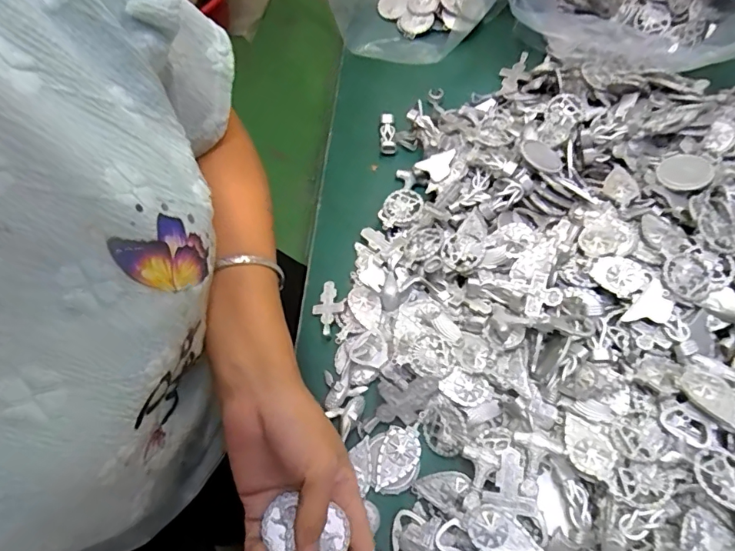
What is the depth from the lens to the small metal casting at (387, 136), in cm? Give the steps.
Opposite edges: (386, 113), (388, 155)
Actual span across the view: about 4.2 cm
Apparent span = sqrt((388 - 386)^2 + (155 - 113)^2) = 42 px
Focal length: about 490 px
Depth = focal length * actual span / apparent span = 490 * 4.2 / 42 = 49.0 cm
